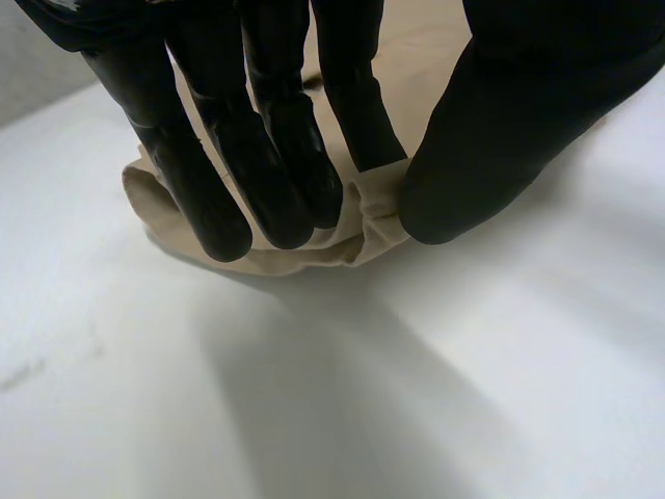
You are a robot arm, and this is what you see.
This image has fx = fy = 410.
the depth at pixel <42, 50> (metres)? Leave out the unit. 0.604
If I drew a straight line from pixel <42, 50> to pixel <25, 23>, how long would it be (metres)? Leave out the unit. 0.036
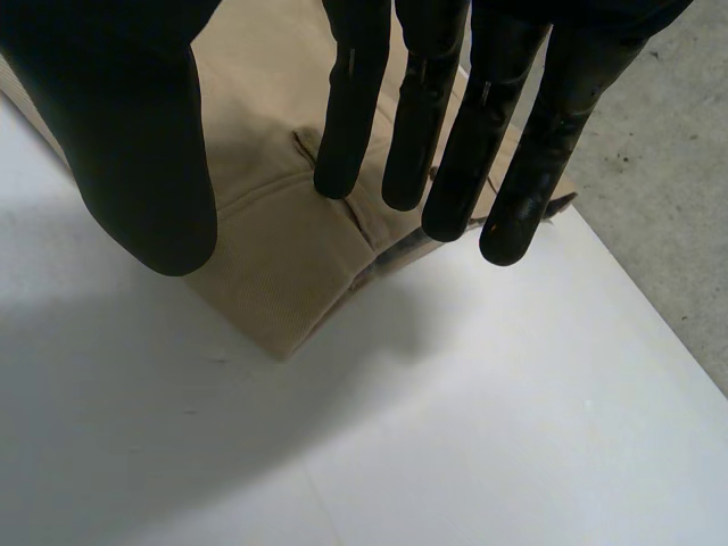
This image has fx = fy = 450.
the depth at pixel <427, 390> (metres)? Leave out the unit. 0.156
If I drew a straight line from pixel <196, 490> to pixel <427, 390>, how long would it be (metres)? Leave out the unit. 0.086
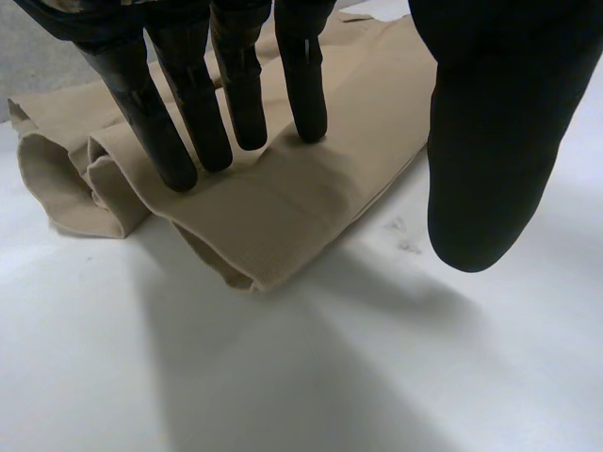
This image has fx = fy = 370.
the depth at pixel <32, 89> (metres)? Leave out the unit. 0.588
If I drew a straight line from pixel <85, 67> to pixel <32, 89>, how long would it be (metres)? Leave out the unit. 0.088
